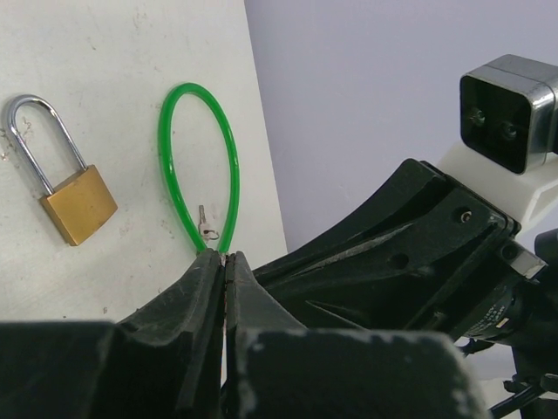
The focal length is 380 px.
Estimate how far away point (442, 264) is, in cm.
16.7
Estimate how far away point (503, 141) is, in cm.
17.0
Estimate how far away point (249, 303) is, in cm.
9.0
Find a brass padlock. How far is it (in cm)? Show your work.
Pixel: (78, 204)
Opposite edges: (12, 100), (96, 228)
Apparent size = sqrt((96 - 12)^2 + (228 - 100)^2) = 153 px
Real size: about 11.2 cm
Depth = focal length * real size / apparent size = 380 * 11.2 / 153 = 27.8 cm
